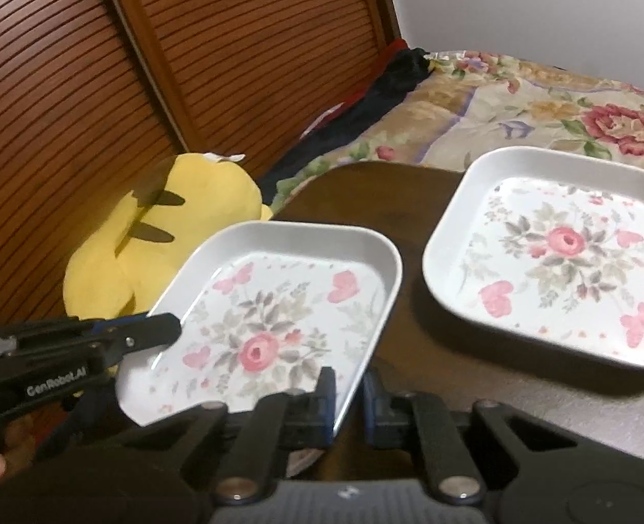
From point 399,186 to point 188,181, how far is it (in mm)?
383

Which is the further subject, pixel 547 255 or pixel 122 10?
pixel 122 10

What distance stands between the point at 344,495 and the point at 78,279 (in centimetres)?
55.5

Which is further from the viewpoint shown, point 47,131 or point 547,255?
point 47,131

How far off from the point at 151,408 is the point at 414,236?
0.577 ft

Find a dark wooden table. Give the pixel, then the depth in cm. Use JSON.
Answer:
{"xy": [562, 394], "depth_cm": 12.7}

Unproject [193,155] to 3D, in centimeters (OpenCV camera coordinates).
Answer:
(-20.6, -17.0, 56.5)

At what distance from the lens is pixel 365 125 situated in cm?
80.5

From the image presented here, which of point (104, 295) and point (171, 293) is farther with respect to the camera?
point (104, 295)

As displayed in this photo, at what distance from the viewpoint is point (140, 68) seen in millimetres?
559

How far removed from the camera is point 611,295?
146 mm

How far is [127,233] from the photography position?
0.536 m

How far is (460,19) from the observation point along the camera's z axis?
1.541 meters

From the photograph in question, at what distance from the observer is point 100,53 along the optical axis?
49.2 centimetres

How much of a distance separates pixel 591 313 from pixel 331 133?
0.732 meters

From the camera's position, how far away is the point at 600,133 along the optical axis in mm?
649

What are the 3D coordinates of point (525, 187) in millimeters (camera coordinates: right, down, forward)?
(129, -50, 215)

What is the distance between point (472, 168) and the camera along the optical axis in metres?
0.210
